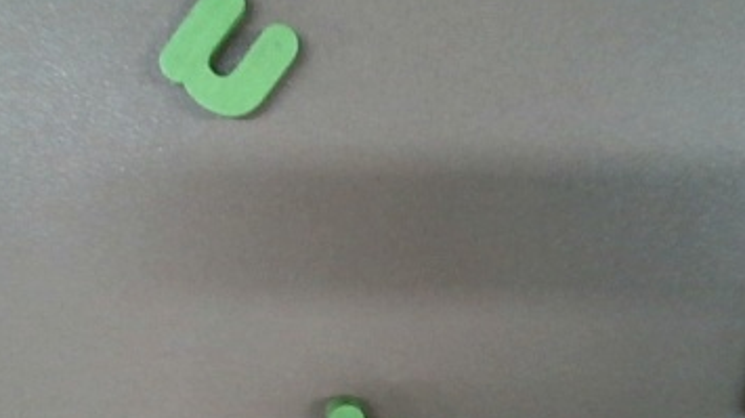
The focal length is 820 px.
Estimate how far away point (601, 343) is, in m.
0.19
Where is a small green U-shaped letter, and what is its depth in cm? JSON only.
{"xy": [233, 93], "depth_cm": 17.4}
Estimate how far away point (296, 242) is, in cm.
18.8
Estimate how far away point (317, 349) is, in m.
0.19
